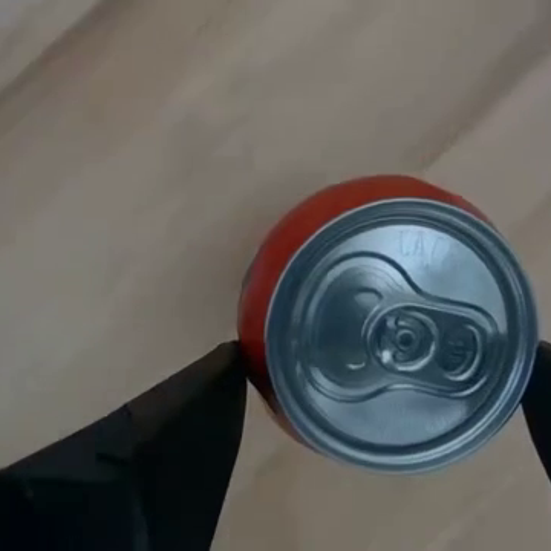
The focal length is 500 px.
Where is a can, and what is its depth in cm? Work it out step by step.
Location: (391, 320)
Edges: (338, 458), (439, 188)
Size in the image = √((439 − 338)² + (458 − 188)²) = 288 px
True size ≈ 5.5 cm
Distance from the camera = focal length × true size / size in the image = 500 × 5.5 / 288 = 9.5 cm
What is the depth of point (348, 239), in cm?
9.4
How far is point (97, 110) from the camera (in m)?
0.20
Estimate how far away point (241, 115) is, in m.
0.21
